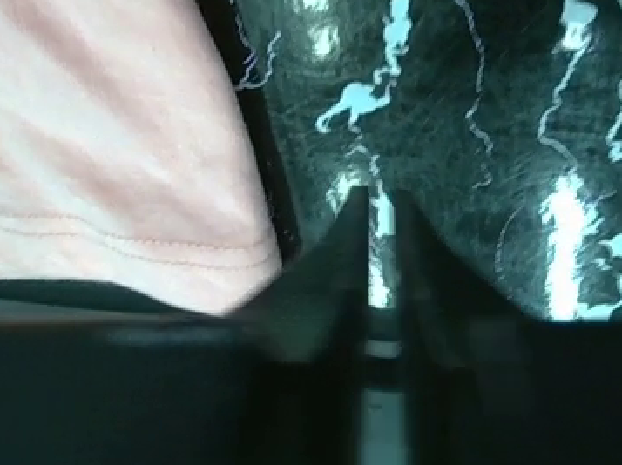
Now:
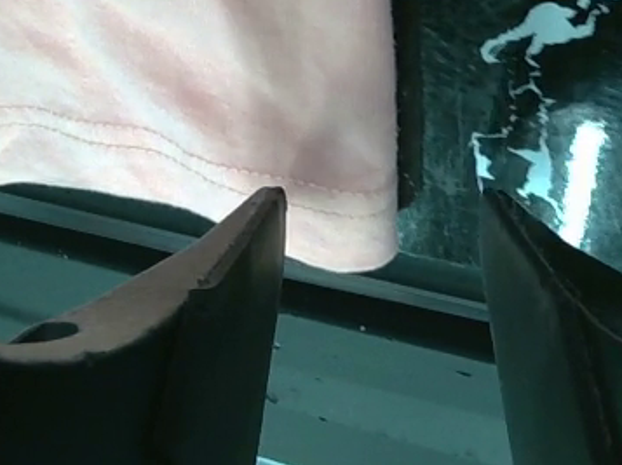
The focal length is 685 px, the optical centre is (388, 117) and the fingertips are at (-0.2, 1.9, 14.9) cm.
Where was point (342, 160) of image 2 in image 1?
[222, 222]
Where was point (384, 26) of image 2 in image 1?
[233, 115]
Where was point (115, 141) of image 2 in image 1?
[46, 230]
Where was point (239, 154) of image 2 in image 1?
[143, 227]
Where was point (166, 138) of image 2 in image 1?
[86, 222]
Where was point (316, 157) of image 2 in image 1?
[202, 223]
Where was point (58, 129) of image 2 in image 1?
out of view
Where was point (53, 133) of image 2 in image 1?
out of view
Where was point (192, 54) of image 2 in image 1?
[96, 151]
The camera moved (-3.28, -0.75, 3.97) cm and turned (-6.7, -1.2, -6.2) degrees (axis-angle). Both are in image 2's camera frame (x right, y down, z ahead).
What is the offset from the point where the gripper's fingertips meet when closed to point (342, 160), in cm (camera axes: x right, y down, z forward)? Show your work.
Same point in image 1: (222, 222)
Lens distortion: small
Corrected for the turn = (222, 222) rotated by (6.7, 1.2, 6.2) degrees = (233, 124)
Parallax in x = 233 - 342 = -109 px
Pixels from centre = 233 - 388 = -155 px
Depth = (focal length · move right - pixels from centre · move ahead) / parallax = (685 · (-3.28) - (-155) · 3.97) / (-109) = (-2246.8 - (-615.35)) / (-109) = -1631.45 / (-109) = 15.0 cm
Right of the camera = (x - centre x) · depth / focal length = (342 - 388) · 15.0 / 685 = -1.0 cm
Down from the camera = (y - centre y) · depth / focal length = (160 - 117) · 15.0 / 685 = 0.9 cm
Offset = (right, down, depth) - fingertips = (-1.0, 0.9, 15.0) - (-0.2, 1.9, 14.9) = (-0.8, -1.0, 0.1) cm
If I closed now, would that point be between the fingertips? maybe
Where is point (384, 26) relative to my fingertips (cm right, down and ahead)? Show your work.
Same point in image 1: (233, 115)
Lens distortion: small
Corrected for the turn = (233, 115) rotated by (6.7, 1.2, 6.2) degrees = (252, 19)
Parallax in x = 252 - 384 = -132 px
Pixels from centre = 252 - 388 = -136 px
Depth = (focal length · move right - pixels from centre · move ahead) / parallax = (685 · (-3.28) - (-136) · 3.97) / (-132) = (-2246.8 - (-539.92)) / (-132) = -1706.88 / (-132) = 12.9 cm
Right of the camera = (x - centre x) · depth / focal length = (384 - 388) · 12.9 / 685 = -0.1 cm
Down from the camera = (y - centre y) · depth / focal length = (26 - 117) · 12.9 / 685 = -1.7 cm
Offset = (right, down, depth) - fingertips = (-0.1, -1.7, 12.9) - (-0.2, 1.9, 14.9) = (0.1, -3.6, -2.0) cm
If I closed now, would that point be between the fingertips? no
